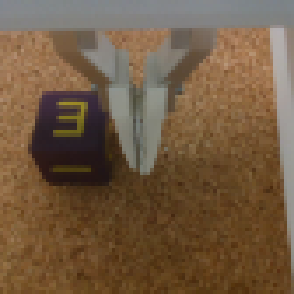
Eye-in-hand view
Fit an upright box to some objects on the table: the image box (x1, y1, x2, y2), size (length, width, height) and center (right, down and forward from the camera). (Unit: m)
1. dark purple cube: [28, 91, 112, 186], [0.036, 0.035, 0.035], [-0.036, -0.004, 0.190] m

